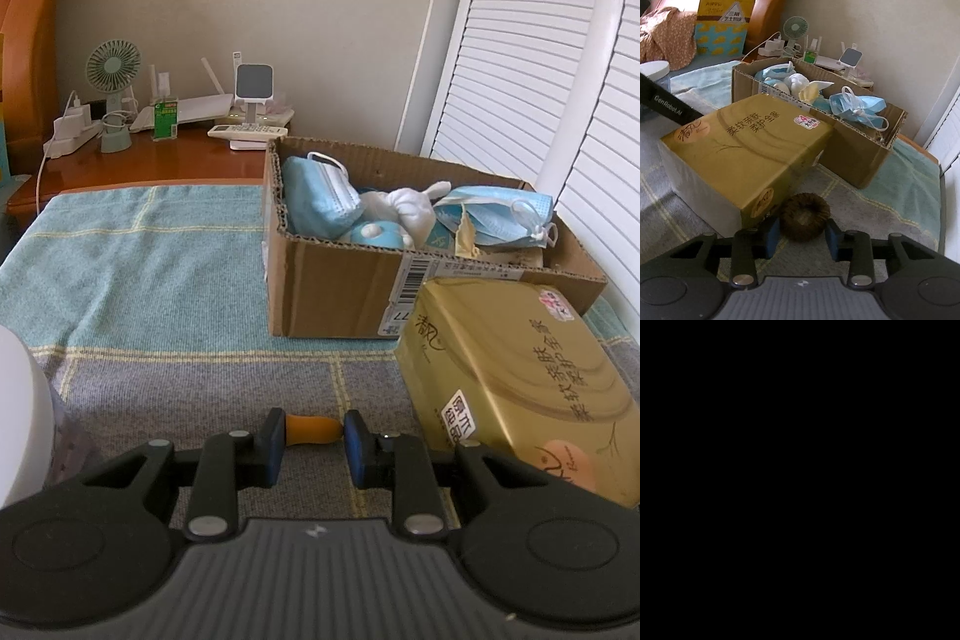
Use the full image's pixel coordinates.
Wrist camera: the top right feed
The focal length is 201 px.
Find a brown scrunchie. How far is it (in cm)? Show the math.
Pixel: (810, 203)
Edge pixels: (799, 193), (810, 240)
Apparent size = √((810 − 799)² + (240 − 193)²) = 48 px
Physical size ≈ 3.8 cm
Distance = focal length × physical size ÷ apparent size = 201 × 3.8 ÷ 48 = 15.9 cm
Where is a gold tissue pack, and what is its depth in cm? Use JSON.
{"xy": [745, 152], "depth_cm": 13.4}
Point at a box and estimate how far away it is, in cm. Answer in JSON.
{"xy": [855, 152], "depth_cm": 19.7}
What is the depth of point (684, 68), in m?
0.578
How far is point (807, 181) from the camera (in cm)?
21.1
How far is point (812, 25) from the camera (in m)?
0.775
